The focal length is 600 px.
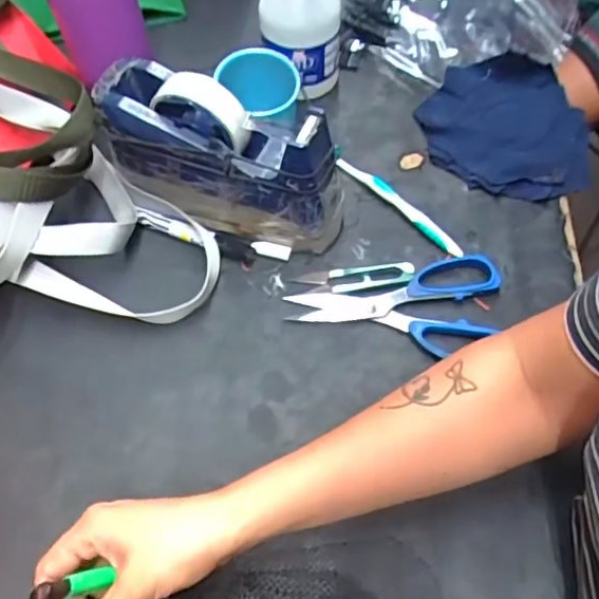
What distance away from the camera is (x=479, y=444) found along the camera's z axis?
355 millimetres

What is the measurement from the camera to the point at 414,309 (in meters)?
0.49

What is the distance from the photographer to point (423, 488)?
36.5cm

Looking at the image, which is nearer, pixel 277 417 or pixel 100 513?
pixel 100 513

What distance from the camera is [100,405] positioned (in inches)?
18.09

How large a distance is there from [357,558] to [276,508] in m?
0.10

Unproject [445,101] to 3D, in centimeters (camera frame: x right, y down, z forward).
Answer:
(14.7, -19.9, 59.9)

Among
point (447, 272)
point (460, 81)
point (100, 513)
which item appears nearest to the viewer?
point (100, 513)

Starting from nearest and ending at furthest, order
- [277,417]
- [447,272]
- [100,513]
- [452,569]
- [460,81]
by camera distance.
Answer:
[100,513] → [452,569] → [277,417] → [447,272] → [460,81]

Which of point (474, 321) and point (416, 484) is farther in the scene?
point (474, 321)

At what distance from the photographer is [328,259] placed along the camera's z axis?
0.52 m

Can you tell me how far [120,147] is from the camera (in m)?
0.50

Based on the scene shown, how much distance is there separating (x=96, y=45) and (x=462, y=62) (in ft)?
1.20

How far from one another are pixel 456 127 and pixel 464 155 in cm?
3.9

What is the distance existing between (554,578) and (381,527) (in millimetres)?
114

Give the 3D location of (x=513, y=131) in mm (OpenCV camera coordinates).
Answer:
(208, -163, 578)

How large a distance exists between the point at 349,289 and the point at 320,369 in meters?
0.07

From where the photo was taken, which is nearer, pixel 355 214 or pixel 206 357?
pixel 206 357

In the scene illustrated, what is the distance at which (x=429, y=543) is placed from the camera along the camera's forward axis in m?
0.41

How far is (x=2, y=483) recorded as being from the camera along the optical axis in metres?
0.44

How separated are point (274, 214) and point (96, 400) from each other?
0.666 ft

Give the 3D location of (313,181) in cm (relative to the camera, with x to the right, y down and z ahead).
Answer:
(1.1, -9.1, 45.7)

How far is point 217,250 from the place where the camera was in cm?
50.8
